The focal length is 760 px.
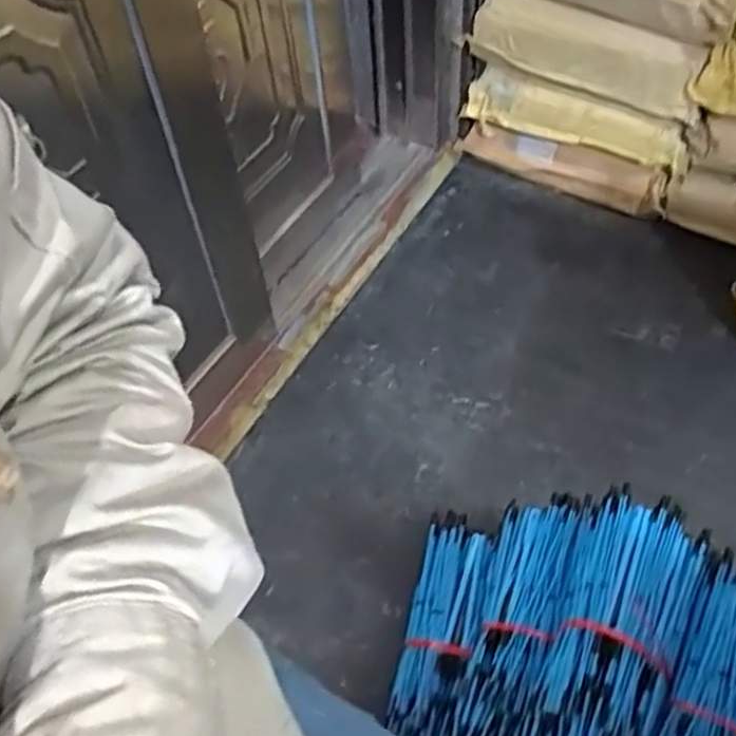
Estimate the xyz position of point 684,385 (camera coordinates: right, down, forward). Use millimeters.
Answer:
(519, 29, 1206)

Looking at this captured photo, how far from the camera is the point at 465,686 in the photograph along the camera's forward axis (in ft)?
2.762

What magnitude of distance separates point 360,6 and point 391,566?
100.7 centimetres

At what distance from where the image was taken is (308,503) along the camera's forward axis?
1107 mm

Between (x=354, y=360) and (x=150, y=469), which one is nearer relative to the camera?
(x=150, y=469)

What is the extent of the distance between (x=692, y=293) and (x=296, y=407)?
0.723m

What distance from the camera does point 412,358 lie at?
1.253 metres

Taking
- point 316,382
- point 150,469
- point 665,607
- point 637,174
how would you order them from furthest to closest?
point 637,174 → point 316,382 → point 665,607 → point 150,469

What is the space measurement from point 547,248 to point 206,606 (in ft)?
4.045

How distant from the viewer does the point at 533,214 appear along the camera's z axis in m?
1.487

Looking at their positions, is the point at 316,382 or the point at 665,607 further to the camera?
the point at 316,382

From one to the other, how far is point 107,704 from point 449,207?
1.337 metres

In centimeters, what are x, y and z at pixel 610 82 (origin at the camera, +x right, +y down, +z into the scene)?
(43.1, -50.5, 129.1)

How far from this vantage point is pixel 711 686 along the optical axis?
681 millimetres

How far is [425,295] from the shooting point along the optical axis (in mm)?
1302

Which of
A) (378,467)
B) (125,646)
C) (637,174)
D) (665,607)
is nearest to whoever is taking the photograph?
(125,646)

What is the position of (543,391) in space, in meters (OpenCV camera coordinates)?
(0.287, 0.037, 1.217)

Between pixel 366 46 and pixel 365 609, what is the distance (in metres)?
1.049

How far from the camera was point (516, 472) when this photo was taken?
112.3 centimetres

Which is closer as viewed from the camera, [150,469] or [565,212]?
[150,469]

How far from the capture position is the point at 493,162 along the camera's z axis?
4.888 feet

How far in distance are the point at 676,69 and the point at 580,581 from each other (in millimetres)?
901

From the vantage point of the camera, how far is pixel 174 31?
36.27 inches
